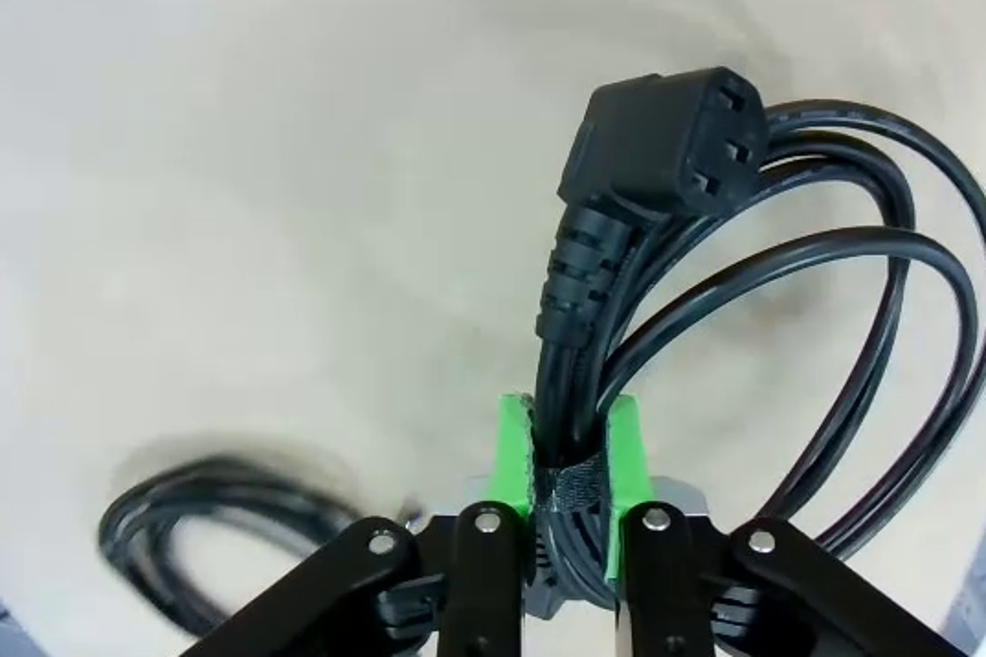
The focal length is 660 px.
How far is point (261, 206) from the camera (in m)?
0.194
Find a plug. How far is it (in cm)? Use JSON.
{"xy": [669, 144], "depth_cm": 10.8}
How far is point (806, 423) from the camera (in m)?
0.254
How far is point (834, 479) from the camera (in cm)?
27.0
